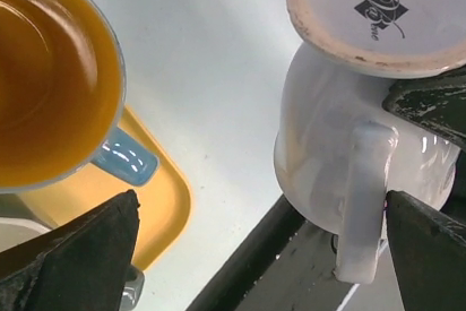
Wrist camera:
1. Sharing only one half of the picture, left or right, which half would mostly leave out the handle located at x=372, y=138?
Left
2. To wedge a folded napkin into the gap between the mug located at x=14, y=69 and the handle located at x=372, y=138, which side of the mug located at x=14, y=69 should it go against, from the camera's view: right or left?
Right
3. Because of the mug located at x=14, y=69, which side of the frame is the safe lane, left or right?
Right
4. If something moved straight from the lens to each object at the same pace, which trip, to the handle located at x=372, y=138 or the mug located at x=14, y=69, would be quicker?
The handle
